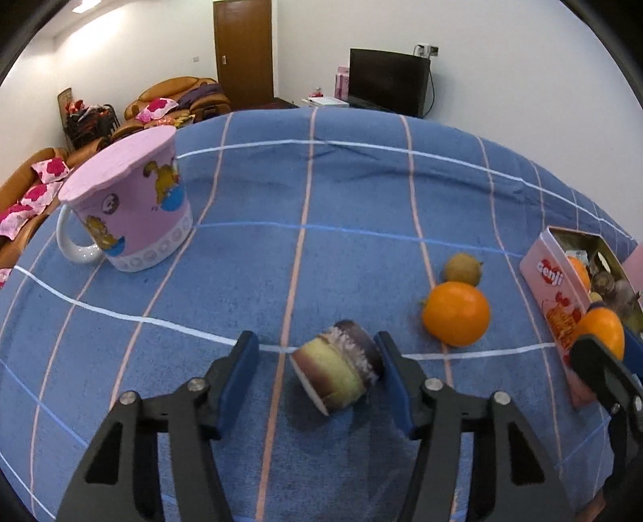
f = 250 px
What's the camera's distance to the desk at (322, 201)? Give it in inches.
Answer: approx. 7.5 inches
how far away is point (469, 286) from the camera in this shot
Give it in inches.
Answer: approx. 4.5 inches
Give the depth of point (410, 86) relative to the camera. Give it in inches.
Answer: approx. 41.1 inches
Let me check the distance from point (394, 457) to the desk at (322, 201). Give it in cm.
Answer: approx. 18.0 centimetres
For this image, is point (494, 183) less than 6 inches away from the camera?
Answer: no
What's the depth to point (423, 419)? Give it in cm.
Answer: approx. 6.1 centimetres
